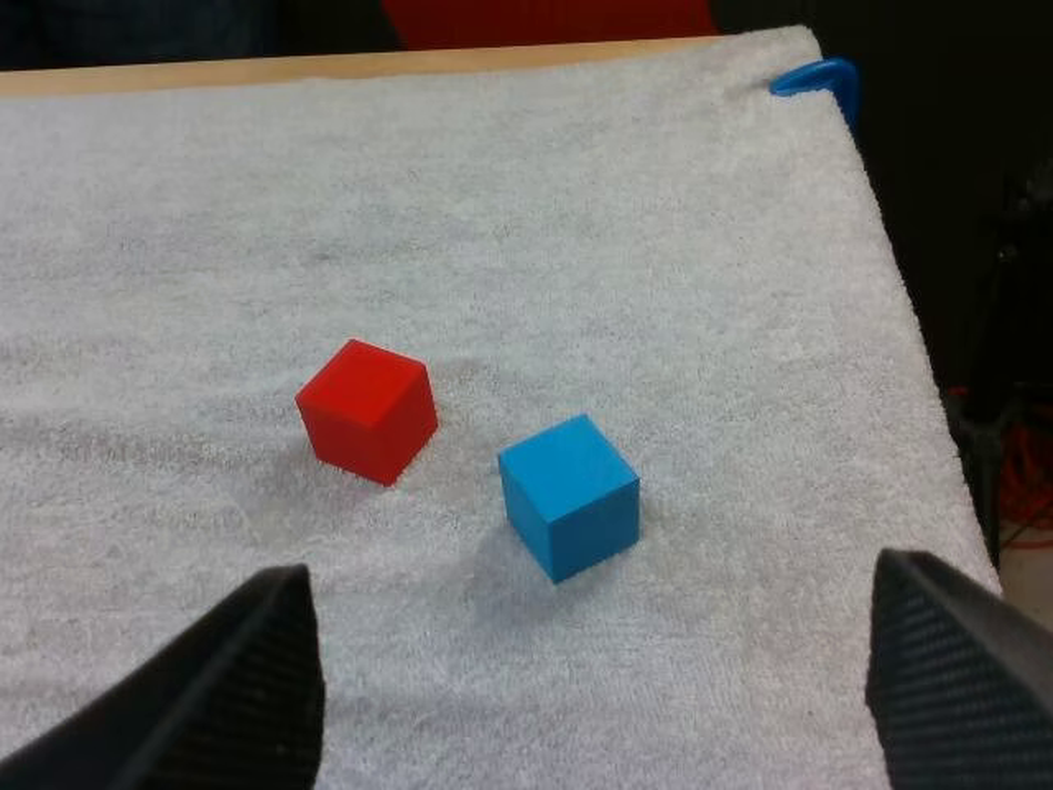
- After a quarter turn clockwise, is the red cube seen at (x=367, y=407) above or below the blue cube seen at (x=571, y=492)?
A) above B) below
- A)
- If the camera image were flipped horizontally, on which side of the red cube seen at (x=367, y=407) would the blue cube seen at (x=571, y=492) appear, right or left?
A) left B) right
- A)
